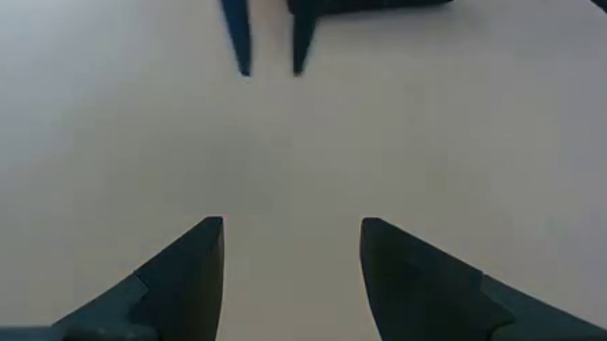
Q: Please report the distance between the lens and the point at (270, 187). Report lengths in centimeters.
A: 22.3
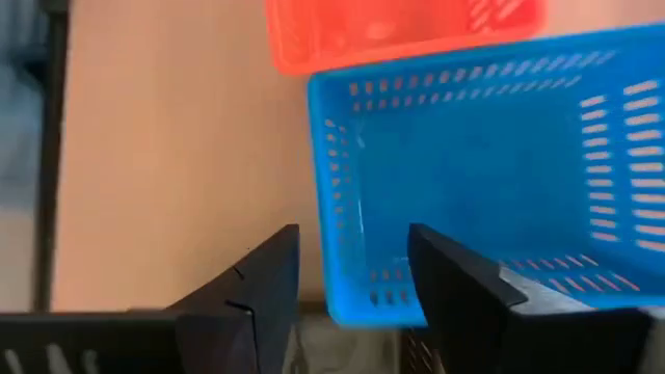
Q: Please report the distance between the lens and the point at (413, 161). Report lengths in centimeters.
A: 19.4
